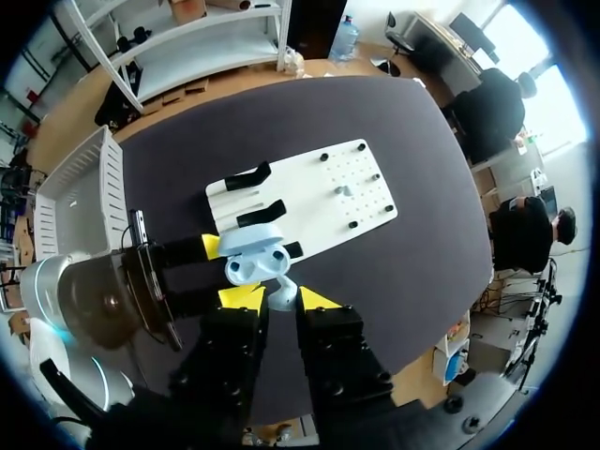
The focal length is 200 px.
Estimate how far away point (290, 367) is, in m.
0.270
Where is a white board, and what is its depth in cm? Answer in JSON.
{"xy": [303, 180], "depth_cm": 31.1}
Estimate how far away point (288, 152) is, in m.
0.324
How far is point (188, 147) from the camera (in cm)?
30.7
